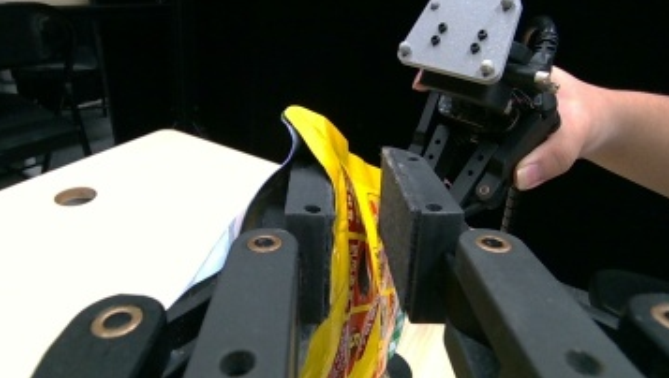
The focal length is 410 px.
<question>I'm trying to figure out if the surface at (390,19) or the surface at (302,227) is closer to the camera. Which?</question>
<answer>The surface at (302,227).</answer>
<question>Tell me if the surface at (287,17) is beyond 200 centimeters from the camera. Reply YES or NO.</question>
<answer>NO.</answer>
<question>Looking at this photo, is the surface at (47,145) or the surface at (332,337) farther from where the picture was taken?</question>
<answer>The surface at (47,145).</answer>
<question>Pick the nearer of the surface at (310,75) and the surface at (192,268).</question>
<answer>The surface at (192,268).</answer>
